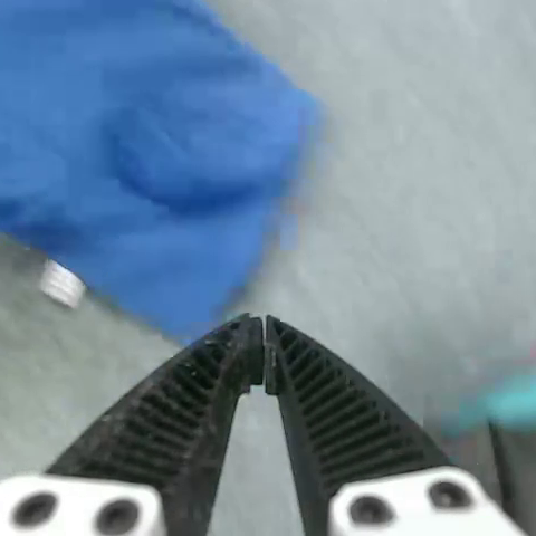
Q1. Please say which way the folded blue shirt seen at (132, 156) must be moved horizontally for it to be centred in this photo.
A1. right

Q2. The camera is staying still. Which way should the white tag seen at (58, 283) move so it's centred from side to side in the photo?
A2. right

Q3. For reaching the folded blue shirt seen at (132, 156), does the white tag seen at (58, 283) go up or down in the picture?
A3. up

Q4. Looking at the gripper camera image, is the white tag seen at (58, 283) wider than 4 centimetres?
A4. no

